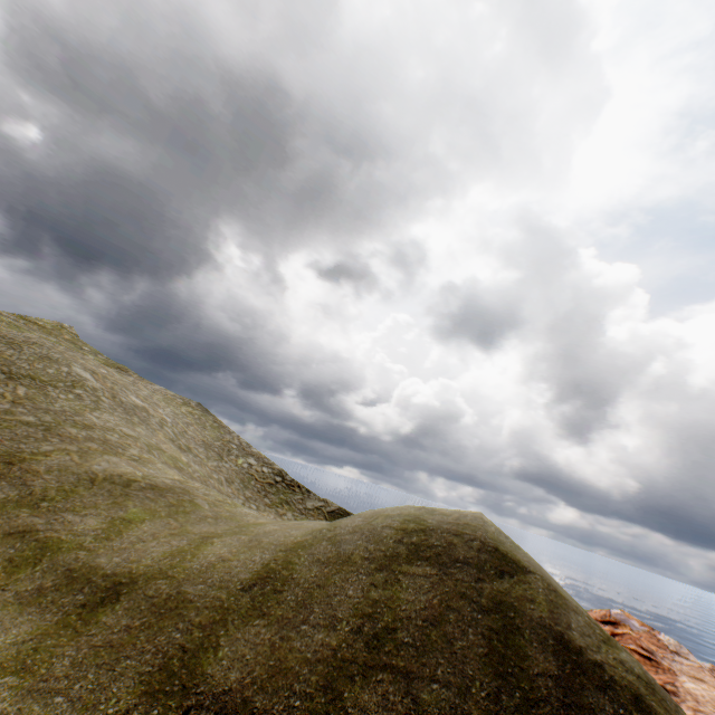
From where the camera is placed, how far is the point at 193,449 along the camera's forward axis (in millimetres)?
31422

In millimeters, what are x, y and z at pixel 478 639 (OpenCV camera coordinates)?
(2789, 6491, 8227)

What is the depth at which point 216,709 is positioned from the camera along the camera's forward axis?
6.52 metres

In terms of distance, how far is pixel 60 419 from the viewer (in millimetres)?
18609

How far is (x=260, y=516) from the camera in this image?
56.4ft

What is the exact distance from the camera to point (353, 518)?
1367 centimetres

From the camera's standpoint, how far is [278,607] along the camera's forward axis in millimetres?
8773

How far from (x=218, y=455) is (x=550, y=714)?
1287 inches

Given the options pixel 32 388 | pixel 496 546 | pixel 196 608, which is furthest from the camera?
pixel 32 388

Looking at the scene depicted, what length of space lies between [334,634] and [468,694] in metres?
2.94

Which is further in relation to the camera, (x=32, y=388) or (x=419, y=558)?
(x=32, y=388)

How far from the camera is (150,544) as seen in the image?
11266mm

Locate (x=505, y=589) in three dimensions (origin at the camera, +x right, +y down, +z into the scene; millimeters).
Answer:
(4034, 6317, 9742)

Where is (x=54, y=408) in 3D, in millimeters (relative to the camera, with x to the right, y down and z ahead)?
(-16704, 2799, 19688)

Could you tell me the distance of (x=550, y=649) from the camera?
8.26 metres

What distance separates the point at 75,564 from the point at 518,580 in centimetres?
1239

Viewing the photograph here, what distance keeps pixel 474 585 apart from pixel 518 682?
2234 millimetres

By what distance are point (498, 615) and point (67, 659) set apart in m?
9.37

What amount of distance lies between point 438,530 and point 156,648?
8.14m

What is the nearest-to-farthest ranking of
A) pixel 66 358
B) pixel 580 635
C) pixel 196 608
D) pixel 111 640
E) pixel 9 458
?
pixel 111 640 → pixel 196 608 → pixel 580 635 → pixel 9 458 → pixel 66 358

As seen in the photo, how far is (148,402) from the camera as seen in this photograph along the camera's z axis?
32.0 m

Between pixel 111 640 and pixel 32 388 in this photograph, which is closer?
pixel 111 640

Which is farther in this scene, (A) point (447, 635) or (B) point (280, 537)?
(B) point (280, 537)
